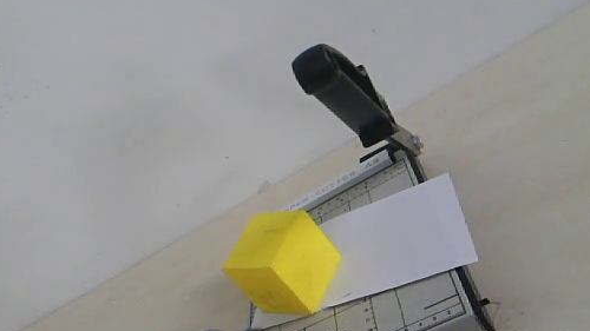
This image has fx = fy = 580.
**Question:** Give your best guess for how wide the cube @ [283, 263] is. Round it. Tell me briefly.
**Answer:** Roughly 3 in.

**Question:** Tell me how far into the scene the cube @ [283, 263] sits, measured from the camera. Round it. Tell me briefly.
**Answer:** 17 in, roughly.

